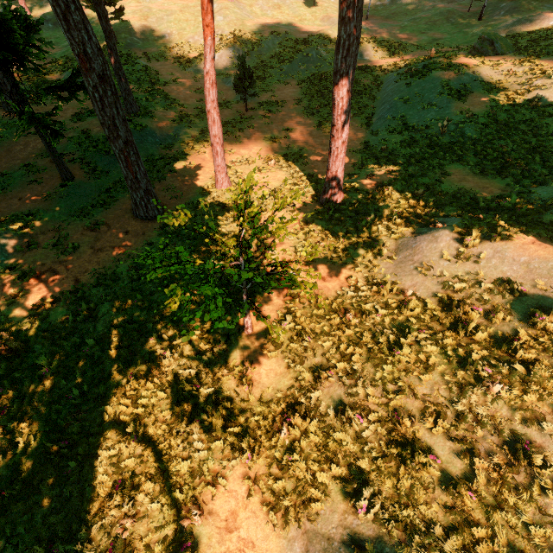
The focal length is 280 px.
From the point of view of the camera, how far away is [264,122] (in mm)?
20469

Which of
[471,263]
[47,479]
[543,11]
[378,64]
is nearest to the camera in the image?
[47,479]

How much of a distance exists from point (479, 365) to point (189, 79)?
98.5 feet

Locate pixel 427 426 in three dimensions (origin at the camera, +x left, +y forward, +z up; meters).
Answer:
(-3.30, 6.05, -3.28)

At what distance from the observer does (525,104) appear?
624 inches

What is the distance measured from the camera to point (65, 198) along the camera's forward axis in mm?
13430

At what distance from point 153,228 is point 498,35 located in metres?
30.8

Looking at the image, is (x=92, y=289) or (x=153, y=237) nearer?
(x=92, y=289)

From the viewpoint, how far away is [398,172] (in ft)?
47.0

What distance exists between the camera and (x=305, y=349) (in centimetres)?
825

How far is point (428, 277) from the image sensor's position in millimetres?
9094

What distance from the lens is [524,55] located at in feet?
65.6

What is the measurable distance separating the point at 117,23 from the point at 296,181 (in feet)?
107

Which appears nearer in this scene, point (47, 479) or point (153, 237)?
point (47, 479)

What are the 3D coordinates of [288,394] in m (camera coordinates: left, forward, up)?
(-0.33, 7.71, -3.29)

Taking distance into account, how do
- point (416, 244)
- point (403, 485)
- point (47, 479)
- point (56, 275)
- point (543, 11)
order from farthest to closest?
point (543, 11) → point (56, 275) → point (416, 244) → point (47, 479) → point (403, 485)

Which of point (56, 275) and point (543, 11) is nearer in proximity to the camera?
point (56, 275)

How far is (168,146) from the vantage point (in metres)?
17.9

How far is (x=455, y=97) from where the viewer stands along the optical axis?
16.6 metres

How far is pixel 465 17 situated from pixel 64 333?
155 ft

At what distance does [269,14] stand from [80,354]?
4521 centimetres

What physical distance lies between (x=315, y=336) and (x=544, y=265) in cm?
684

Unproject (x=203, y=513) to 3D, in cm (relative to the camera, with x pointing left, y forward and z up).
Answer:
(162, 612, -525)
